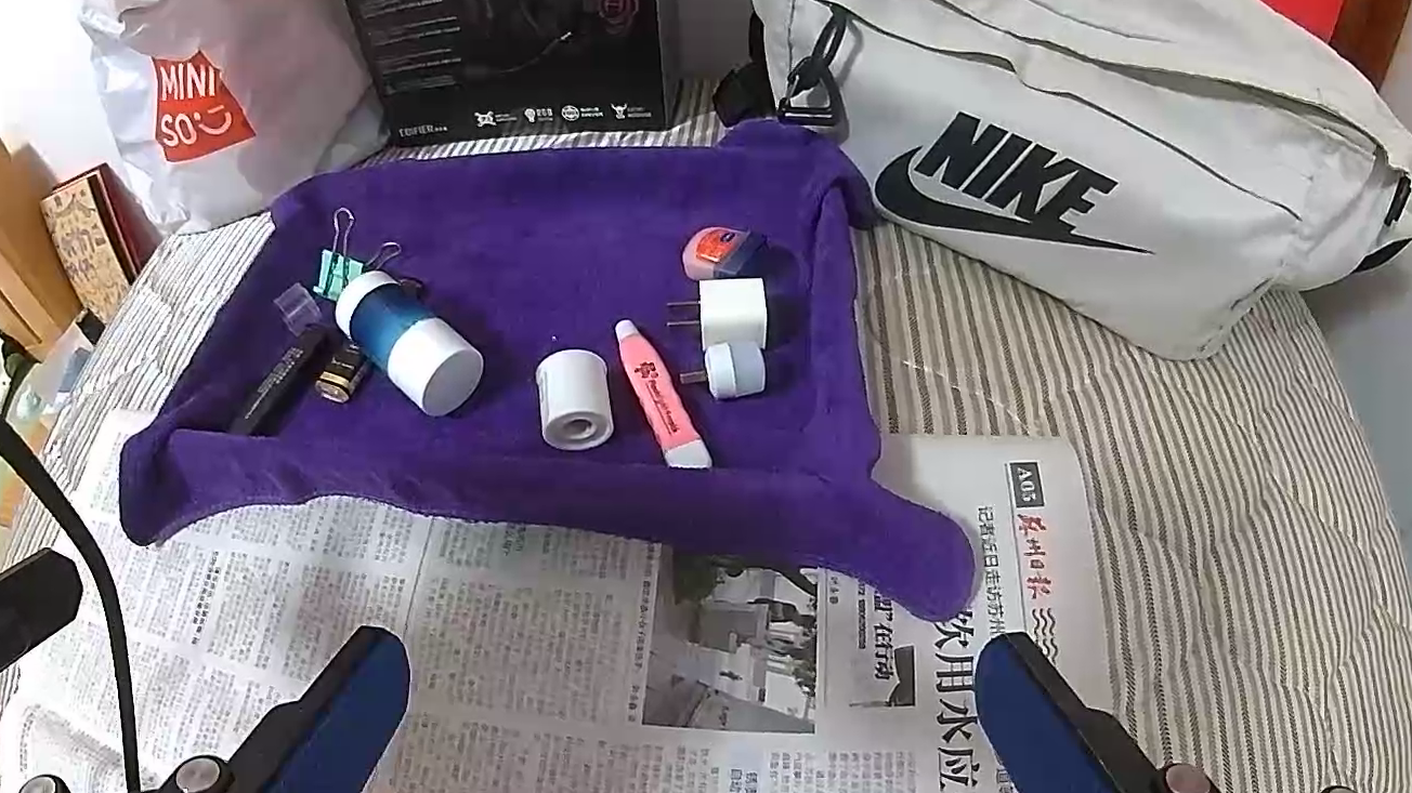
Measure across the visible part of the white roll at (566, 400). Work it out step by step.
Physical size ≈ 2.8 cm
Opposite edges: (539, 404), (610, 396)
Size in pixels = √((610 − 539)² + (404 − 396)²) = 71 px
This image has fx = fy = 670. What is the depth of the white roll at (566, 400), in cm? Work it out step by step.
Depth = focal length × physical size / size in pixels = 670 × 2.8 / 71 = 26.4 cm
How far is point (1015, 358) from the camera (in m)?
0.30
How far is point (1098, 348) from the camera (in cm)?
30.1
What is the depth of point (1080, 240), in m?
0.27
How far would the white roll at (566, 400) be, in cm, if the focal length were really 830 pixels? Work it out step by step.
Depth = focal length × physical size / size in pixels = 830 × 2.8 / 71 = 32.7 cm
